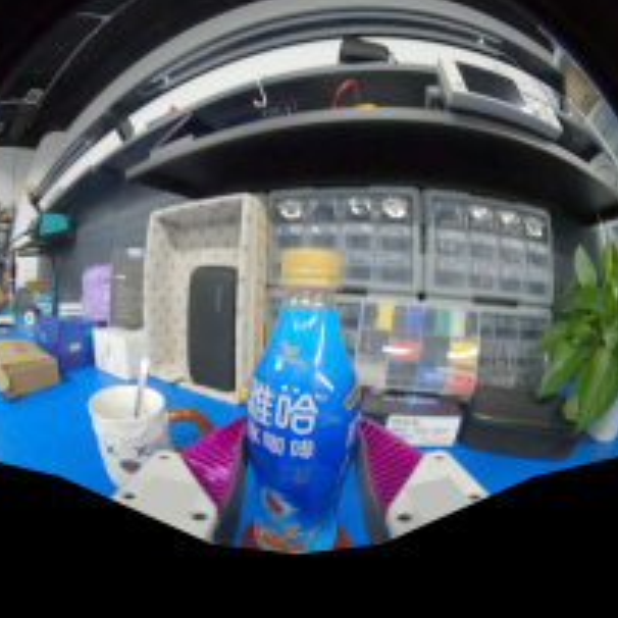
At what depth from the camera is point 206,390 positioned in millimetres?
442

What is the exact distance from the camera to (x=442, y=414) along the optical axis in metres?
0.305

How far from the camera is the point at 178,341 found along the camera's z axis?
550mm

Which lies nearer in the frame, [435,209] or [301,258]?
[301,258]

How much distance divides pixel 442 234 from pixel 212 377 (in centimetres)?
46.5

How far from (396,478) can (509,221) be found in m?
0.478

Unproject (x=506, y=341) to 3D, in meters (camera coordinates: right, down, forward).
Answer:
(0.356, 0.057, 0.378)

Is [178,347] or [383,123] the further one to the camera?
[178,347]

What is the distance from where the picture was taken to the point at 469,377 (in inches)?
13.25

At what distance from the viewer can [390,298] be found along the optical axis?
0.433 metres

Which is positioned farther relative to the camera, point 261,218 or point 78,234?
point 78,234

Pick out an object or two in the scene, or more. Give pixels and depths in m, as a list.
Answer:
- bottle (304, 423): 0.096 m

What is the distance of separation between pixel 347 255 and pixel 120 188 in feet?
3.532

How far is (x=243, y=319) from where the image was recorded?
41.1 cm

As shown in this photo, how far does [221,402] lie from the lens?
42.1 cm

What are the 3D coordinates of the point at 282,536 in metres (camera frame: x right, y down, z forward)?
(-0.013, 0.129, 0.108)

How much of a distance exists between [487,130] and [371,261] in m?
0.302

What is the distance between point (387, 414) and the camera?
315mm
